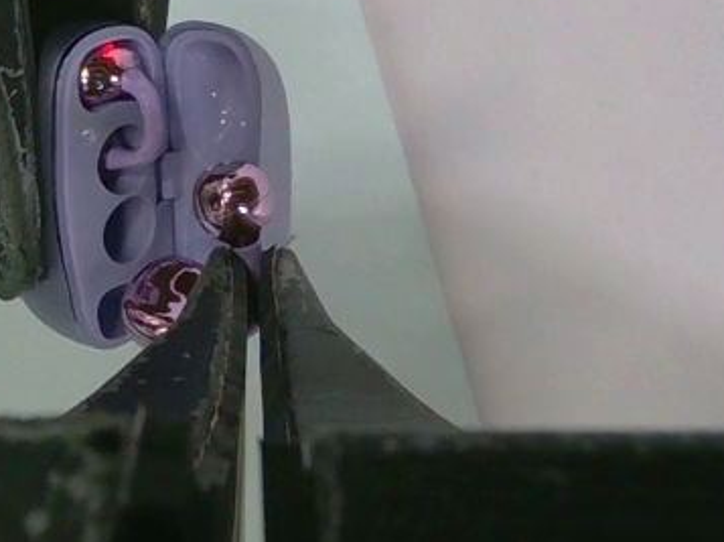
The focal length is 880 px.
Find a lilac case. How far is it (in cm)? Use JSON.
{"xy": [122, 222], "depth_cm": 16.1}
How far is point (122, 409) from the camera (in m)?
0.081
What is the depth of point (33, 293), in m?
0.165
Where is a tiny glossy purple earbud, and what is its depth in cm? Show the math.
Position in the image: (230, 197)
Edges: (234, 163), (234, 246)
Size in the image = 246 - 163 = 83 px
Physical size ≈ 1.4 cm
Depth = focal length · physical size / size in the image = 880 · 1.4 / 83 = 14.8 cm
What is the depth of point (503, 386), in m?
0.704
